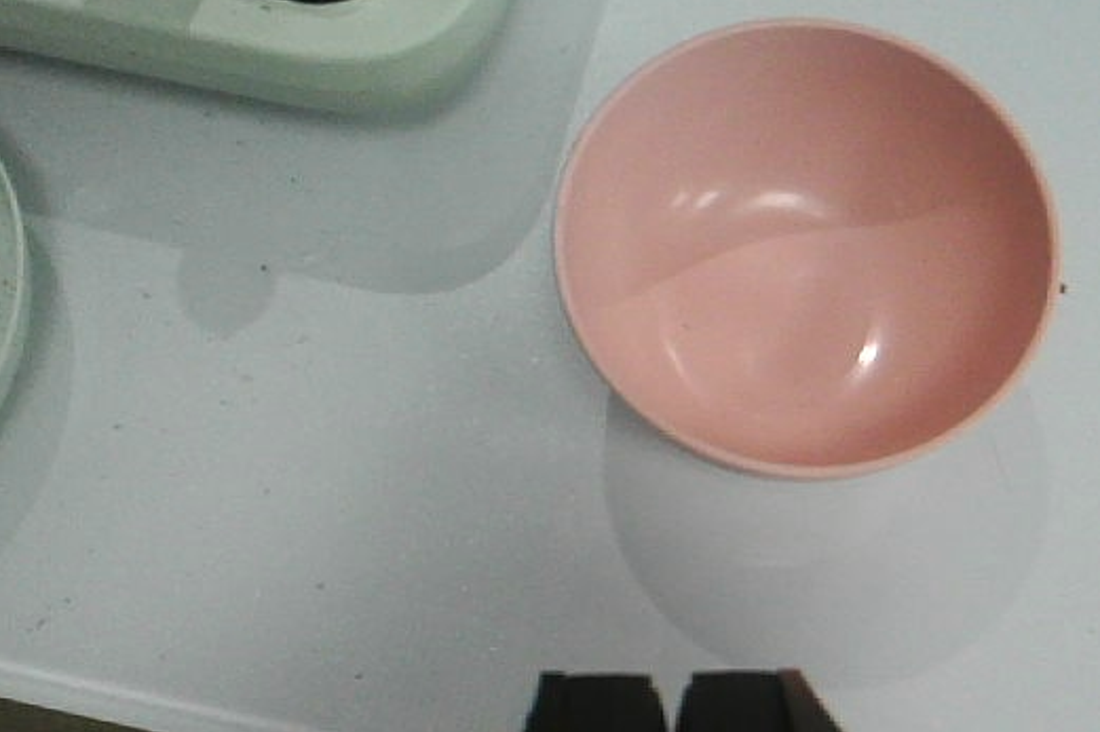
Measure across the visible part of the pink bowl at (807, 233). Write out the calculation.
Physical size ~ 12.8 cm
Edges: (633, 76), (974, 416)
Size in pixels = sqrt((974 - 633)**2 + (416 - 76)**2) = 482 px
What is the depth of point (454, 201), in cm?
34.0
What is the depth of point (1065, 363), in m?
0.32
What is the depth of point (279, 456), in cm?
31.5
